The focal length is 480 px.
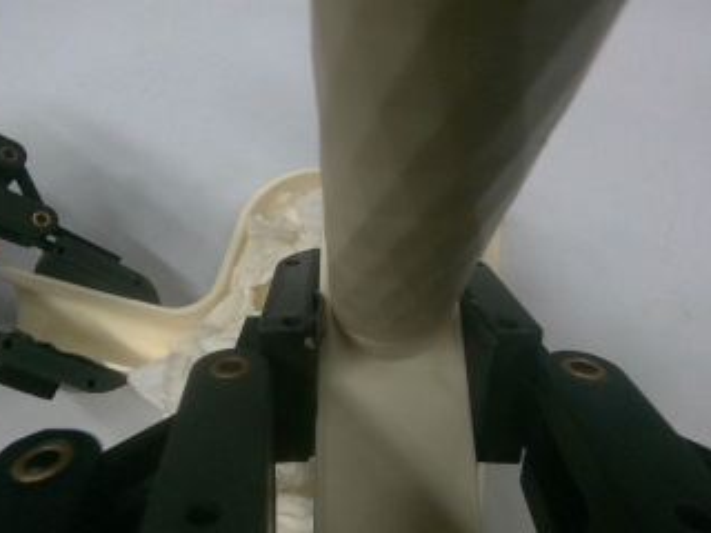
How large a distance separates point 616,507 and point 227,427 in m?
0.045

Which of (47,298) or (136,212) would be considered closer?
(47,298)

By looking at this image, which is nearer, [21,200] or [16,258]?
[21,200]

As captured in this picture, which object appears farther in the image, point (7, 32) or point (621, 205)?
point (7, 32)

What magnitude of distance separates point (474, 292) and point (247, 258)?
10.6cm

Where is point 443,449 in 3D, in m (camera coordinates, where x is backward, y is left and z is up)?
(-0.077, -0.014, -0.029)

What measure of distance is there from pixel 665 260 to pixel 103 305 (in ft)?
0.702

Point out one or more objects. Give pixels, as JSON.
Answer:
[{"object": "cream brush handle", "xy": [416, 223]}]

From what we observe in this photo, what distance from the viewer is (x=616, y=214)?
20.6 cm

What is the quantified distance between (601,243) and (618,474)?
166 mm

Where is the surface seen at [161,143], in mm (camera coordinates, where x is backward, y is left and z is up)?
(-243, 101, 64)

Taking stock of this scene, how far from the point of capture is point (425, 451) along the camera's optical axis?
0.251 feet

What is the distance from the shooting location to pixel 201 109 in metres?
0.252

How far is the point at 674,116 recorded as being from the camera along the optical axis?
228 mm

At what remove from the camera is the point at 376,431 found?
79 millimetres

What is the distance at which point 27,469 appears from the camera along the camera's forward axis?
5.5 centimetres

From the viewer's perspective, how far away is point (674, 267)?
0.637ft

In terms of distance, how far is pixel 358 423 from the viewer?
8.0 cm
